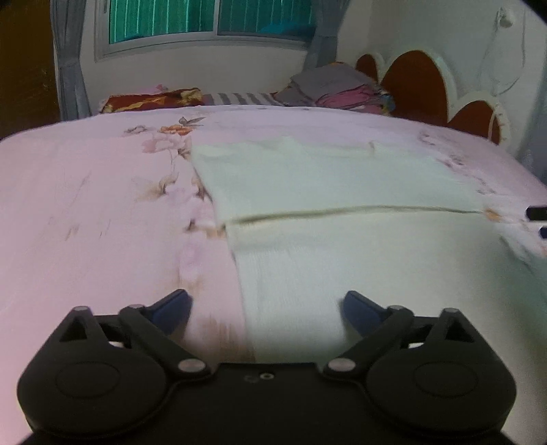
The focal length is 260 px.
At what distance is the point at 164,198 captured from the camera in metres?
0.228

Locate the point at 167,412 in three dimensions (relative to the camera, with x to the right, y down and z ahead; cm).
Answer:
(-2.2, 3.9, 4.2)

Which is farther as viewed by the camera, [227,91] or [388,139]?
[227,91]

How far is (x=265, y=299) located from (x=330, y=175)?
0.189m

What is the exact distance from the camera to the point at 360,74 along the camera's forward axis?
4.567ft

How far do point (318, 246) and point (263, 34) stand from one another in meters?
2.007

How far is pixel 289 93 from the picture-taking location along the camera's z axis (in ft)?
5.256

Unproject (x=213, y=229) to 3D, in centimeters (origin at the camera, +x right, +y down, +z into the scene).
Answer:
(-4.5, -0.2, 20.5)

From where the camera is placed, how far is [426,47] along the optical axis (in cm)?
104.2

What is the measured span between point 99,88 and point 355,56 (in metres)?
2.046

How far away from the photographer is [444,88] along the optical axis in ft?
3.363

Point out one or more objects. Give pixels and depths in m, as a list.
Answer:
- dark red pillow [150,99]: 1.152 m
- pale green garment [342,192]: 0.269 m

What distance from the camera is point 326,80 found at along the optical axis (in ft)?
4.656

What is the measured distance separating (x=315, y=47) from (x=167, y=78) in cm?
115.4

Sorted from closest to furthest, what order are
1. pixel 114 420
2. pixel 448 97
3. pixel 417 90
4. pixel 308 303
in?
pixel 114 420
pixel 308 303
pixel 448 97
pixel 417 90

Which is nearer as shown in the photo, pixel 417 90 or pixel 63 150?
pixel 63 150

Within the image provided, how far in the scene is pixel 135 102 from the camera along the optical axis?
1.106 m

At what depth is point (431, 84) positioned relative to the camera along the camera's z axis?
109.6 centimetres
